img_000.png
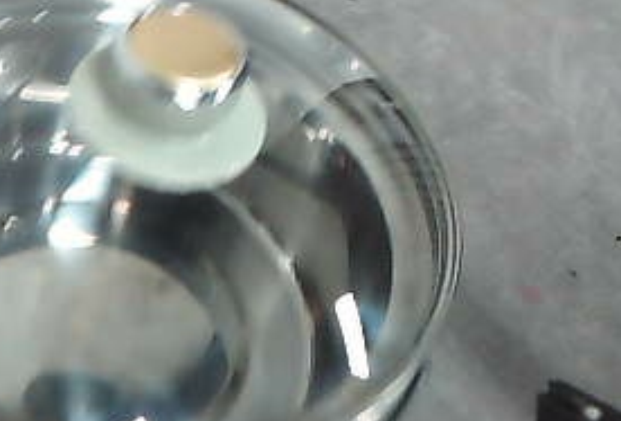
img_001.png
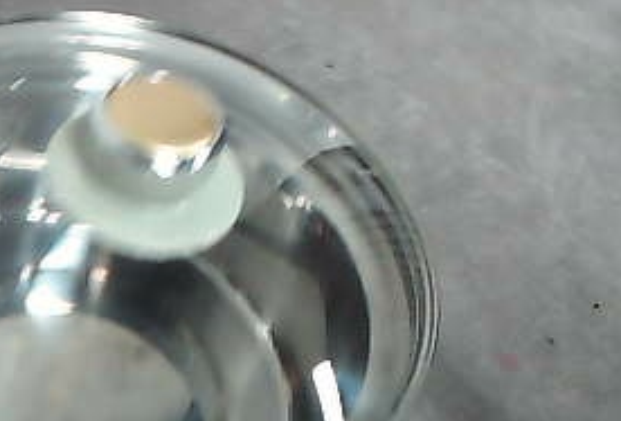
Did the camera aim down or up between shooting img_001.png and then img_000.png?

Down

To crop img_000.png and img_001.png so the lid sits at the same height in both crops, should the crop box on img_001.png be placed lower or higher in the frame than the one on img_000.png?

Lower

